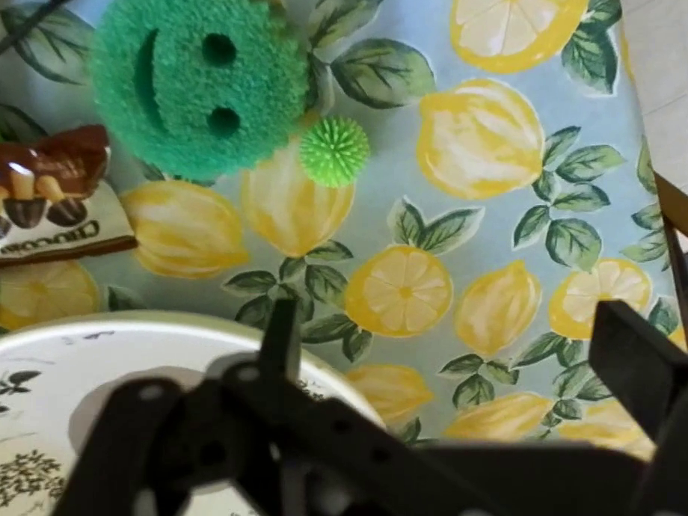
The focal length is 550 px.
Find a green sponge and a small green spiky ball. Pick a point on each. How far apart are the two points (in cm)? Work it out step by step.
Green sponge: pixel (194, 82), depth ≈ 25.1 cm
Small green spiky ball: pixel (335, 152), depth ≈ 28.4 cm
Difference across the image ≈ 6.9 cm
Depth difference = 28.4 - 25.1 = 3.3 cm
Total distance = √(difference across the image² + depth difference²) = √(6.9² + 3.3²) = 7.6 cm
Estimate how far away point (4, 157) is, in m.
0.276
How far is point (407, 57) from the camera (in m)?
0.287
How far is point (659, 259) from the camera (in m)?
0.389
